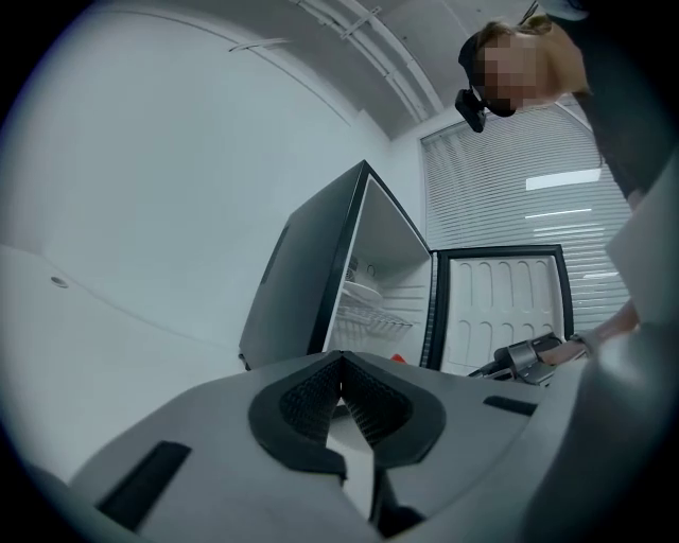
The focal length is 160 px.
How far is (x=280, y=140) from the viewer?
1.797ft

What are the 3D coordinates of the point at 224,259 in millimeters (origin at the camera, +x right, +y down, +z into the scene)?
(-333, -40, 407)

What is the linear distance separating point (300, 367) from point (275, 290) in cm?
27.8

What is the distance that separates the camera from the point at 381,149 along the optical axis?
1.084 meters

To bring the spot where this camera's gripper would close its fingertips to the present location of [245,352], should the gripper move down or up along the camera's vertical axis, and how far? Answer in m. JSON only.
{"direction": "down", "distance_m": 0.140}

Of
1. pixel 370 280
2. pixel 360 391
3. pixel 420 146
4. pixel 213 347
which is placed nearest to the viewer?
pixel 360 391

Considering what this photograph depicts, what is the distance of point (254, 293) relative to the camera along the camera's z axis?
17.62 inches

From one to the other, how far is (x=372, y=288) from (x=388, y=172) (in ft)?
3.226

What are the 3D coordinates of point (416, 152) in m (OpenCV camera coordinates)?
(0.564, -0.887, 0.942)

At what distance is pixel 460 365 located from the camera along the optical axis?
335 mm

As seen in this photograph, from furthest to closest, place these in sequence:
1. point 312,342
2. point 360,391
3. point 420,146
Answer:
point 420,146 → point 312,342 → point 360,391

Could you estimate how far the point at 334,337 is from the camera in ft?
1.539

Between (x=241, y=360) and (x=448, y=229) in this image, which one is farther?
(x=448, y=229)

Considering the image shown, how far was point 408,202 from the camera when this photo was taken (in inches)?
32.06

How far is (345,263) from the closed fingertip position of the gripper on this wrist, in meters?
0.136

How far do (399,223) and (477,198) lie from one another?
0.543 m

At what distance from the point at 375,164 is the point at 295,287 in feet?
3.599

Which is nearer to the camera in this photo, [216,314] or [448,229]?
[216,314]

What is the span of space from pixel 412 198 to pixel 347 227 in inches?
30.31

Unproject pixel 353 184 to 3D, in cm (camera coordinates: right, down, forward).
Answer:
(2.7, -16.4, 27.2)

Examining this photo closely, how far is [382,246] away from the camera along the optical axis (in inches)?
19.97

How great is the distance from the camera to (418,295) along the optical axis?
1.620ft

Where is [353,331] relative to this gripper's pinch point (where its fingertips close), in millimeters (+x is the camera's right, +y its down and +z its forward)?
(42, 147, 418)

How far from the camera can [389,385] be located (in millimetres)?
63

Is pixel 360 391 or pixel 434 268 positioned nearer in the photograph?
pixel 360 391

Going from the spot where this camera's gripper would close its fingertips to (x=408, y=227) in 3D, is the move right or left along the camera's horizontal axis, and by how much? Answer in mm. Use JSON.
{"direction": "right", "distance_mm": 183}

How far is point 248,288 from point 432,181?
105.4cm
